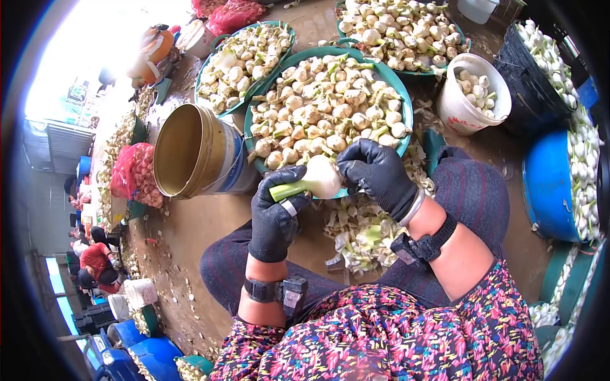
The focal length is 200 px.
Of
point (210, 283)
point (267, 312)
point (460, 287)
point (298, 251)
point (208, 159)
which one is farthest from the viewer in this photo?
point (298, 251)

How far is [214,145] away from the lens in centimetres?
48.7

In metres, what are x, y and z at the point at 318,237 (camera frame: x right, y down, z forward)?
(0.011, 0.182, 0.727)

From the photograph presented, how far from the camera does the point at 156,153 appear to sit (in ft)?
1.720

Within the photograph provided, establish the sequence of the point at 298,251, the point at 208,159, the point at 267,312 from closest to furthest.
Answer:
the point at 267,312
the point at 208,159
the point at 298,251

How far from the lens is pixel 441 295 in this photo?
0.245 m

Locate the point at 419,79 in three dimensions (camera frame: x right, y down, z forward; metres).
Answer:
(0.463, -0.489, 0.678)

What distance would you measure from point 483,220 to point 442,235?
9.0cm

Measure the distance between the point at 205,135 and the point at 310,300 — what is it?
491 mm

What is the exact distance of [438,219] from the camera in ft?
0.685

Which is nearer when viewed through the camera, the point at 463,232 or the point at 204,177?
the point at 463,232

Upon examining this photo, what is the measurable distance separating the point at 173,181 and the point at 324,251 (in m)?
0.624

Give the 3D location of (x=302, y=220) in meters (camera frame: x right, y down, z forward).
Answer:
(-0.050, 0.122, 0.754)

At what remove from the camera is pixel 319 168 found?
0.277 m

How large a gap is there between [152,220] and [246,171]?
3.177 feet

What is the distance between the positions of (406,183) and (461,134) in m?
0.619

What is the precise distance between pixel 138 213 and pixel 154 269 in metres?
0.429

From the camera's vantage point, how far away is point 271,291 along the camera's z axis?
26.8 centimetres

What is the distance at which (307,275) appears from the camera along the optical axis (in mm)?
423

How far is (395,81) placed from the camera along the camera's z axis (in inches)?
20.35

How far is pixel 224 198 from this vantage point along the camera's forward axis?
0.850 m

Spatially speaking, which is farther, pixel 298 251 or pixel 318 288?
pixel 298 251

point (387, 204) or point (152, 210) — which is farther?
point (152, 210)
